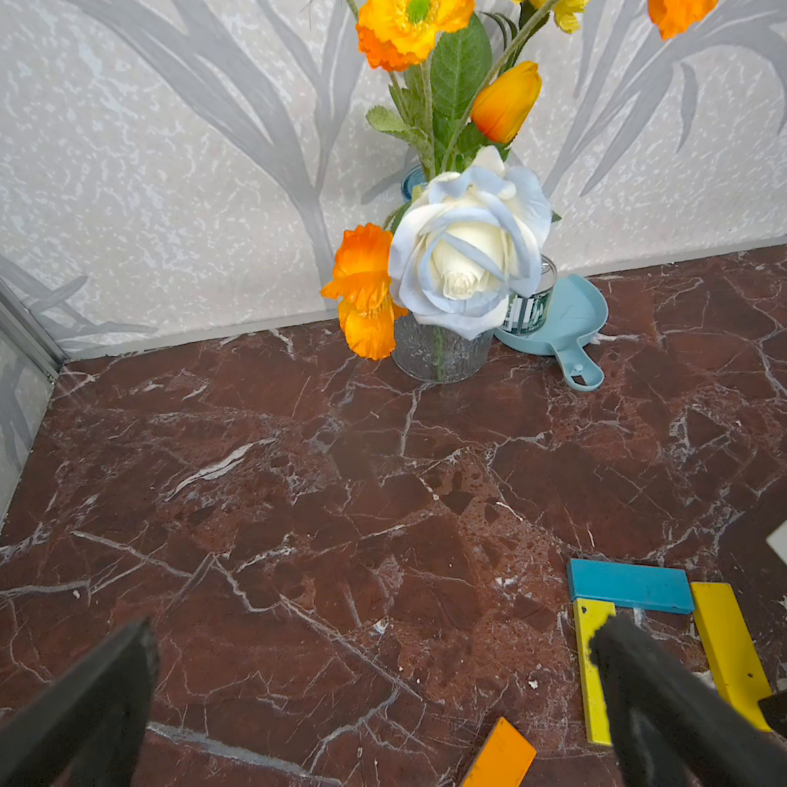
how far sideways is the vase @ (433, 356) from the tool tip
Reply in plain English.
=> It's 6.5 cm right.
how far sideways is the joined yellow block @ (734, 662) from the tool tip
Reply in plain English.
=> It's 26.4 cm right.
how far sideways is the orange block @ (503, 761) from the tool tip
Reply in plain English.
=> It's 8.8 cm right.
Forward distance along the tool axis, fingertips to the vase @ (433, 356)? Reply in plain English.
=> Approx. 39.5 cm.
In gripper-forward terms, how far away is the joined yellow block @ (734, 662) from the tips? Reply in plain English.
=> Roughly 14.2 cm.
